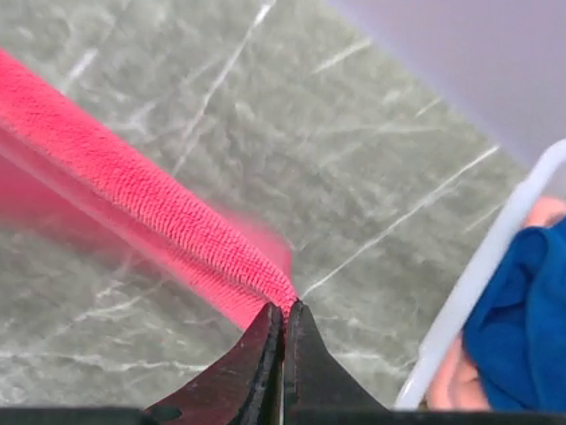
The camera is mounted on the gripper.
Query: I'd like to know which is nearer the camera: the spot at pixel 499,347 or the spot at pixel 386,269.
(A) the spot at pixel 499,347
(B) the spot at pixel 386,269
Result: (A)
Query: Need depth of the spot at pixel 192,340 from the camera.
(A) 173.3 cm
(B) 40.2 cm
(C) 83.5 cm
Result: (B)
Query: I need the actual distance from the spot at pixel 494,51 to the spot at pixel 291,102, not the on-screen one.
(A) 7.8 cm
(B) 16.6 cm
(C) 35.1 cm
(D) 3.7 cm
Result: (B)
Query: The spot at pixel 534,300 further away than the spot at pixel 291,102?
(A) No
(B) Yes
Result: (A)
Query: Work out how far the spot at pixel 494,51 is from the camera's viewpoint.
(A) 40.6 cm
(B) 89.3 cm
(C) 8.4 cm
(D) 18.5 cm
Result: (A)
